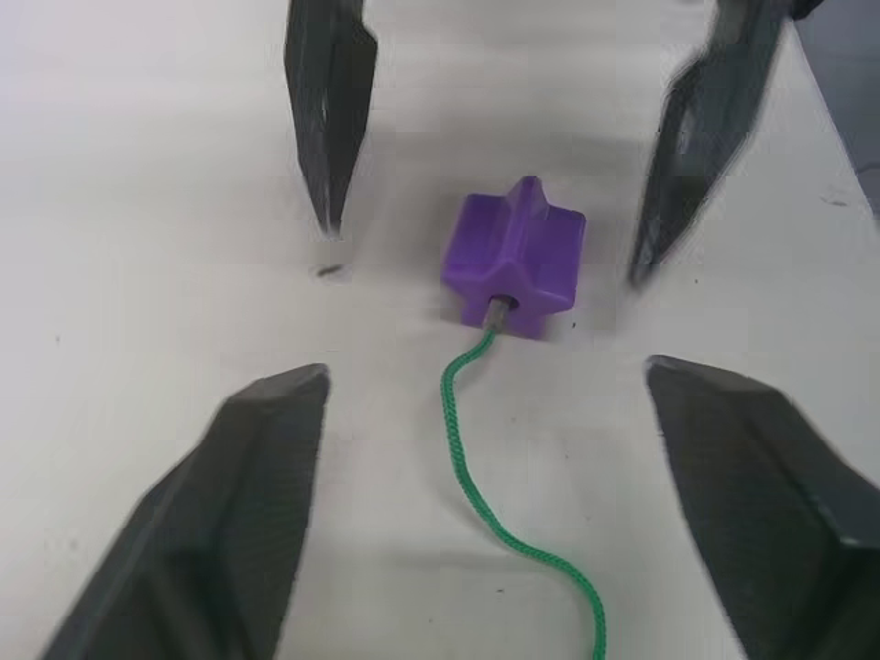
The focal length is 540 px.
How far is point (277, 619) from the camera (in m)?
0.074
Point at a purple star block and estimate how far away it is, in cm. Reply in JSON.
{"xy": [514, 246], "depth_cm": 13.0}
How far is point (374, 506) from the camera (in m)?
0.122
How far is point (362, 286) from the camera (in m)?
0.155
